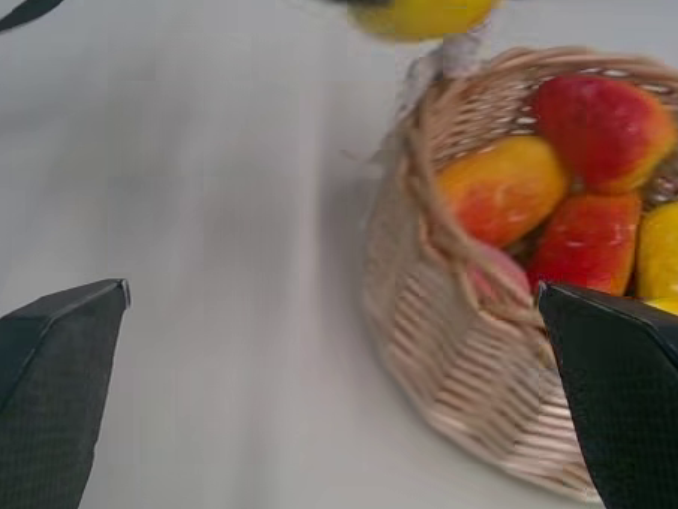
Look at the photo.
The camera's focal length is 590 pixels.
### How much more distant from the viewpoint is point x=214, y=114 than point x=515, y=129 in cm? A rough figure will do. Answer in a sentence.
Behind point x=515, y=129, at a greater camera distance, sits point x=214, y=114, by 9 centimetres.

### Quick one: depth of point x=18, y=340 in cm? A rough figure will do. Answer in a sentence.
Looking through the camera, point x=18, y=340 is about 7 centimetres away.

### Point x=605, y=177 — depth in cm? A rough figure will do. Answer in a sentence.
Along the camera's viewing axis, point x=605, y=177 is 31 centimetres out.

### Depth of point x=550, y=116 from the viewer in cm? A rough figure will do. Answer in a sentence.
Measured from the camera, point x=550, y=116 is 32 centimetres away.

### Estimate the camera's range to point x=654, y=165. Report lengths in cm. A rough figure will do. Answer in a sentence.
The depth of point x=654, y=165 is 31 centimetres.

